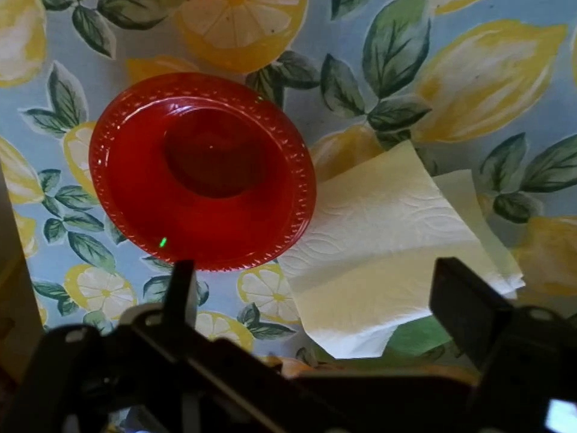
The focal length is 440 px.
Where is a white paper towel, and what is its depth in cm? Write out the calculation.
Pixel: (382, 246)
Endpoints: (292, 297), (470, 211)
Apparent size = sqrt((470 - 292)^2 + (297 - 211)^2) = 198 px
Actual size: about 13.5 cm
Distance = focal length * actual size / apparent size = 440 * 13.5 / 198 = 30.0 cm
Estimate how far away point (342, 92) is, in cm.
27.5
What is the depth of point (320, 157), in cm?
30.3
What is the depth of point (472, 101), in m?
0.266
